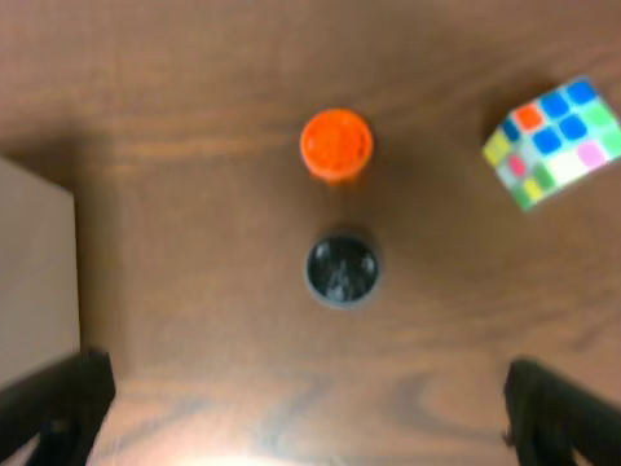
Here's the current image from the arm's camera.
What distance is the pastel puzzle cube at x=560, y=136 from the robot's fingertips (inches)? About 9.9 inches from the pastel puzzle cube at x=560, y=136.
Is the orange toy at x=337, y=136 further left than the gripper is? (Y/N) N.
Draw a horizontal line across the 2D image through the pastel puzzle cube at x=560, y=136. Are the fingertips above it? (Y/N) N.
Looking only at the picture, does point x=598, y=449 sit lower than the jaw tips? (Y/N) Y.
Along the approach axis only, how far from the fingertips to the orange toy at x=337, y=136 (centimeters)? Approx. 23.7 centimeters.
